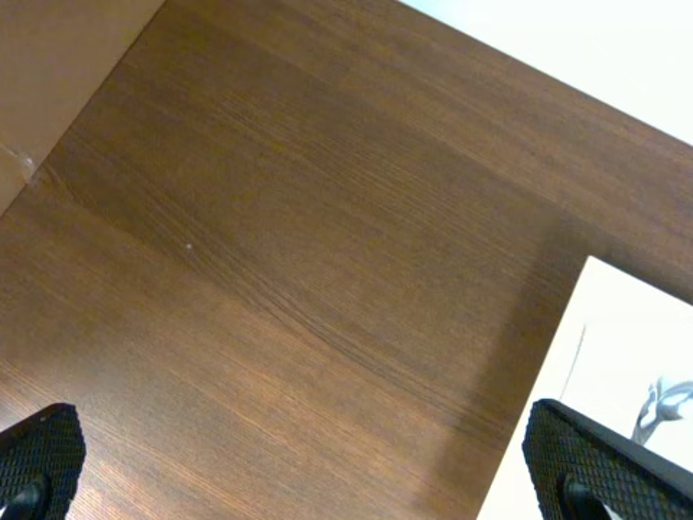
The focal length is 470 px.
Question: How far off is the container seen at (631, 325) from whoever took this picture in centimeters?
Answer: 51.1

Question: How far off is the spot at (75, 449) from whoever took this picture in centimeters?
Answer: 9.0

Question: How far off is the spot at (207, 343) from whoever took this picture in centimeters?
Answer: 48.5

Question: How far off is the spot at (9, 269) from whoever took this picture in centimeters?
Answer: 48.4

